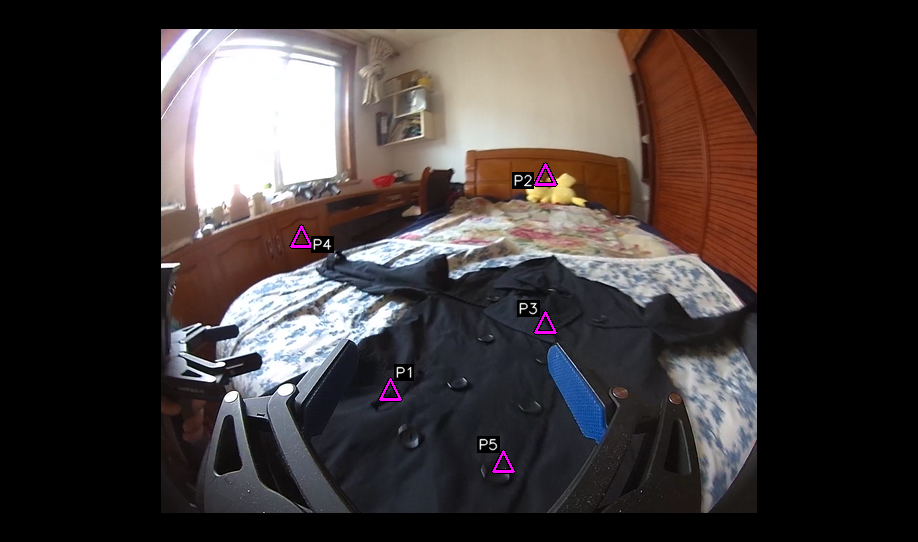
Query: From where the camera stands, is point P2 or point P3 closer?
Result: point P3
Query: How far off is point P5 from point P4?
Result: 132.2 centimetres
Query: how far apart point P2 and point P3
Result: 168.4 centimetres
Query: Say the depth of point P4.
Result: 105.6 centimetres
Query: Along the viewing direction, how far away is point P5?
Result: 15.1 centimetres
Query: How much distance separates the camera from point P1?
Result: 24.5 centimetres
